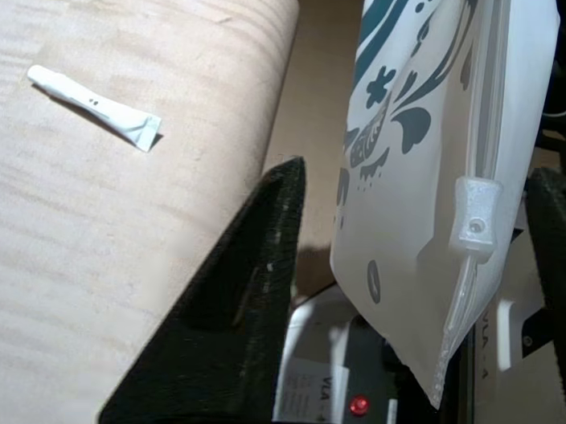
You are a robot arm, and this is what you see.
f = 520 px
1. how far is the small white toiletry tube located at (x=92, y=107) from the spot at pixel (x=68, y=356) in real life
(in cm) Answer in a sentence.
A string stretched from the spot at pixel (x=68, y=356) to the small white toiletry tube located at (x=92, y=107) would measure 12.6 centimetres.
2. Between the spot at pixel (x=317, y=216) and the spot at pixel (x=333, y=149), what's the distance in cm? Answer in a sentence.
As the crow flies, the spot at pixel (x=317, y=216) to the spot at pixel (x=333, y=149) is 17.8 centimetres.
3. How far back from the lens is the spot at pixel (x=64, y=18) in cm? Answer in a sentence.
Along the camera's viewing axis, the spot at pixel (x=64, y=18) is 33.5 centimetres out.
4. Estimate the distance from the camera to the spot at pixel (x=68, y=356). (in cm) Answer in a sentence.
Looking through the camera, the spot at pixel (x=68, y=356) is about 24.1 centimetres away.
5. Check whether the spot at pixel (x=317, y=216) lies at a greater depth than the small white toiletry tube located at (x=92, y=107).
yes
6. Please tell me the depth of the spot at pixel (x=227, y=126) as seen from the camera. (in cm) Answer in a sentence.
The z-distance from the camera to the spot at pixel (x=227, y=126) is 31.7 centimetres.
